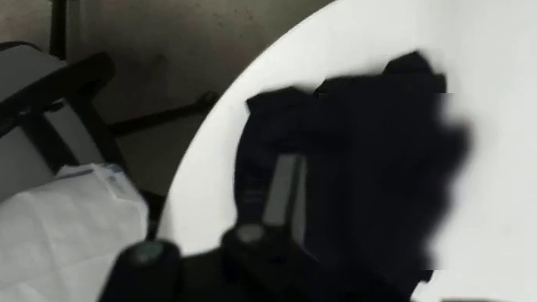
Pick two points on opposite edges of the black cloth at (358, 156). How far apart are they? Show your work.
Actual size: about 23.6 cm
Edge pixels: (247, 124), (447, 183)
Size in the image = sqrt((447 - 247)^2 + (183 - 124)^2) = 209 px
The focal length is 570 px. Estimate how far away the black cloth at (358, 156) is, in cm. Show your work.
Depth = focal length * actual size / size in the image = 570 * 23.6 / 209 = 64.4 cm
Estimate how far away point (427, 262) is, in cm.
70.4
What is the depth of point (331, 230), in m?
0.64
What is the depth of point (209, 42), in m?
1.36
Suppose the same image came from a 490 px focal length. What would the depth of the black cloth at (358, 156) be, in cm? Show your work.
Depth = focal length * actual size / size in the image = 490 * 23.6 / 209 = 55.3 cm
